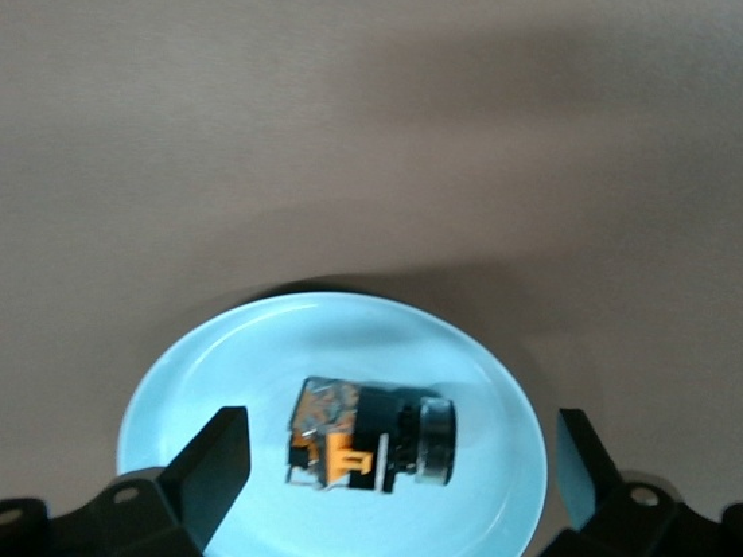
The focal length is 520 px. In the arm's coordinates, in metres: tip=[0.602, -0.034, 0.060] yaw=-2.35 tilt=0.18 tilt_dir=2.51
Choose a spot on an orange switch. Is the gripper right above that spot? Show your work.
Orange switch: at (373, 437)
Spot straight below the gripper: (406, 349)
Offset right in the image: about -0.013 m
Offset up in the image: about -0.023 m
Image right, in the arm's axes = (cos(yaw), sin(yaw)) = (cos(-2.35), sin(-2.35)) = (-0.703, -0.711)
Image up, in the arm's axes = (-sin(yaw), cos(yaw)) = (0.711, -0.703)
Move = offset right * image right + offset up * image up = -0.013 * (-0.703, -0.711) + (-0.023) * (0.711, -0.703) = (-0.007, 0.025) m
Target = tip + move = (0.602, -0.034) + (-0.007, 0.025) = (0.595, -0.009) m
Distance to move = sqrt((-0.007)^2 + 0.025^2) = 0.026 m
Lined up (within 0.02 m)? 0.026 >= 0.02, so no
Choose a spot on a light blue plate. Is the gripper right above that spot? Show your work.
Light blue plate: at (203, 388)
Spot straight below the gripper: (406, 349)
Offset right in the image: about -0.089 m
Offset up in the image: about -0.016 m
Image right, in the arm's axes = (cos(yaw), sin(yaw)) = (cos(-2.35), sin(-2.35)) = (-0.703, -0.711)
Image up, in the arm's axes = (-sin(yaw), cos(yaw)) = (0.711, -0.703)
Move = offset right * image right + offset up * image up = -0.089 * (-0.703, -0.711) + (-0.016) * (0.711, -0.703) = (0.051, 0.075) m
Target = tip + move = (0.602, -0.034) + (0.051, 0.075) = (0.653, 0.041) m
Distance to move = sqrt(0.051^2 + 0.075^2) = 0.091 m
Lined up (within 0.02 m)? 0.091 >= 0.02, so no
